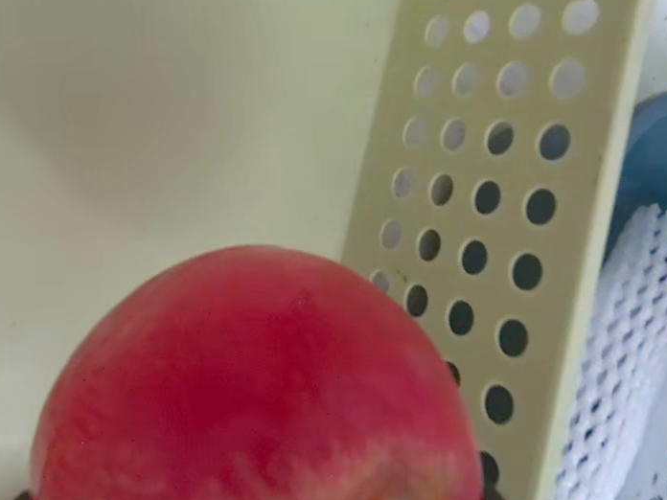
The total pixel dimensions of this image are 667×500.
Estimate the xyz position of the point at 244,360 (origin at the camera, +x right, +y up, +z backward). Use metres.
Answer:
(-0.011, -0.012, -0.077)

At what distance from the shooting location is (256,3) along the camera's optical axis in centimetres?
18.0

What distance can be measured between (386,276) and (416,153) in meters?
0.035

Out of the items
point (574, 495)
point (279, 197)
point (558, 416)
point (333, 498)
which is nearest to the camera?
point (333, 498)

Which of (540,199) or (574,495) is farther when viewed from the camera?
(574,495)

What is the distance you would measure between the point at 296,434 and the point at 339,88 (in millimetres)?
142

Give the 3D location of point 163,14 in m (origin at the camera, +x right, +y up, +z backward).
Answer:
(-0.047, 0.060, -0.165)

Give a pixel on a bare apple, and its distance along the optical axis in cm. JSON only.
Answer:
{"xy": [256, 404], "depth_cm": 7.4}

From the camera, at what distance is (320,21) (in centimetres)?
19.2

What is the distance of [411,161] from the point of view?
0.630 feet

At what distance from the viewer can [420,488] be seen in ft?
0.269

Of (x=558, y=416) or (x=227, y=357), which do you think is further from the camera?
(x=558, y=416)

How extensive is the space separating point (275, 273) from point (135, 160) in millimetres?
98

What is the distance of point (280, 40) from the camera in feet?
0.608

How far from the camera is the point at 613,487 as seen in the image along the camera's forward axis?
0.247m

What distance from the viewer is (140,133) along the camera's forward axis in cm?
16.8

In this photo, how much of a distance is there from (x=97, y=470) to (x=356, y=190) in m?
0.145

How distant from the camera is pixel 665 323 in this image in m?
0.257
